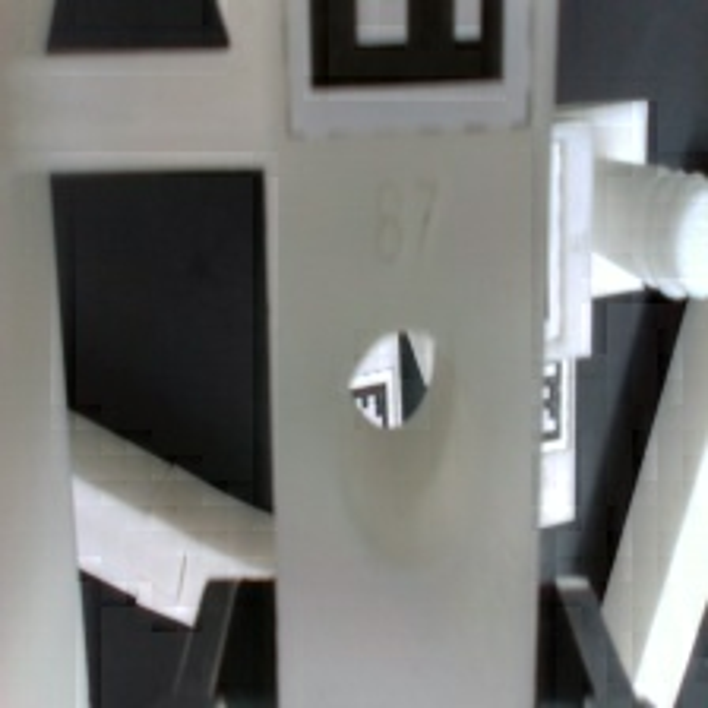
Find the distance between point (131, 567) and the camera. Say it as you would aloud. Eight inches.
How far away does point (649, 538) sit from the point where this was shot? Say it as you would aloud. Nine inches.
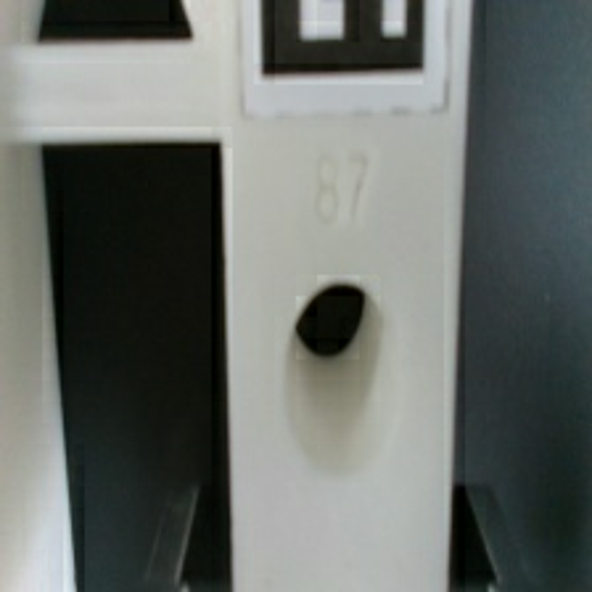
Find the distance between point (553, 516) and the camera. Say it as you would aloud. Four inches.
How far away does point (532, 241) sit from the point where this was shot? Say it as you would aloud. Three inches.
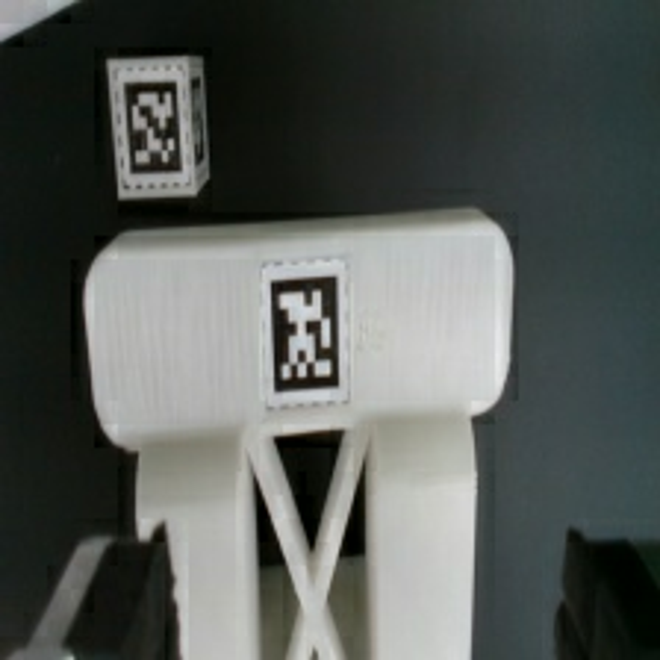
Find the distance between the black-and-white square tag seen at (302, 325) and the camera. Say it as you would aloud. Five inches.
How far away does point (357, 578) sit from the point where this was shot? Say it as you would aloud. Ten inches.
